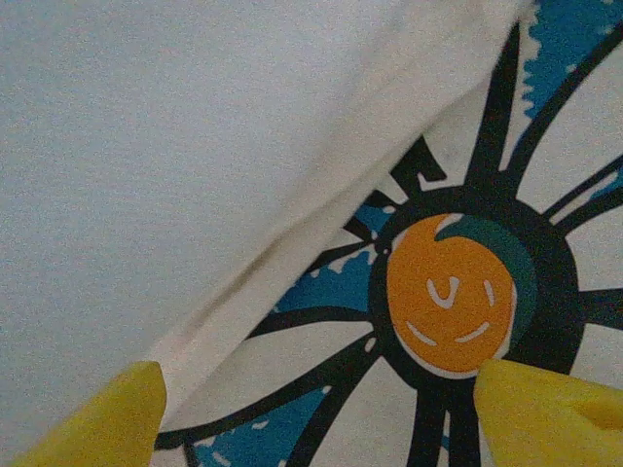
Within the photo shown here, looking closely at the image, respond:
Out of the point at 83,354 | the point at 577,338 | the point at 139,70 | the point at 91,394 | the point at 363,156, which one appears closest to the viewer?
the point at 91,394

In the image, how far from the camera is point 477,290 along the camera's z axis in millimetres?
109

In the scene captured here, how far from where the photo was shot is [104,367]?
16.3 centimetres

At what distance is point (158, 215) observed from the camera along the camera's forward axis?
16.9cm

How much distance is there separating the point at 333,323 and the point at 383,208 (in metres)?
0.041

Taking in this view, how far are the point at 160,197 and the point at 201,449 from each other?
10.5cm

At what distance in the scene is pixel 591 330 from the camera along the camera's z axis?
0.314 feet

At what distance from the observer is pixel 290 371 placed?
0.127m

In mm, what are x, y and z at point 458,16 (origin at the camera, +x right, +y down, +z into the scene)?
(51, -77, 132)

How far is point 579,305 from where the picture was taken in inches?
3.86

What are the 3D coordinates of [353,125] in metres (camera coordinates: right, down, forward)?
(0.015, -0.041, 0.139)

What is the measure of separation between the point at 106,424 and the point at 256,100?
13.1 centimetres

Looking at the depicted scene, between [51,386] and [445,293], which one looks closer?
[445,293]

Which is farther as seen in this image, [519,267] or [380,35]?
[380,35]

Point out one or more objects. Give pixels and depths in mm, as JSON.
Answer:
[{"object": "printed graphic", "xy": [453, 292], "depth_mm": 112}]

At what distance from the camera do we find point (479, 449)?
10.0cm

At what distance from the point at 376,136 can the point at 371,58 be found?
0.108 feet

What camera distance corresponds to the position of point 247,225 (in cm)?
14.8
